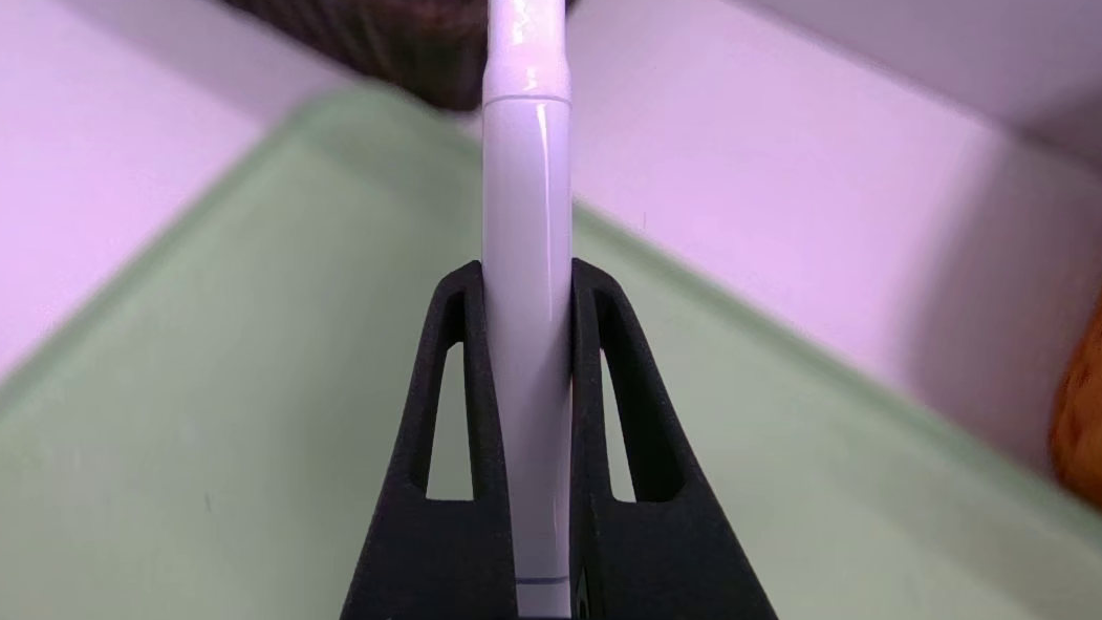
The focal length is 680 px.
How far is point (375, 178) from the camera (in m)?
0.298
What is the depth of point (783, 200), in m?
0.303
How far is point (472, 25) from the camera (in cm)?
22.5
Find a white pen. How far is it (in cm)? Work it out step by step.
Pixel: (526, 249)
Endpoints: (483, 276), (570, 276)
Apparent size = 570 − 483 = 87 px
True size ≈ 1.5 cm
Distance from the camera = focal length × true size / apparent size = 680 × 1.5 / 87 = 11.7 cm
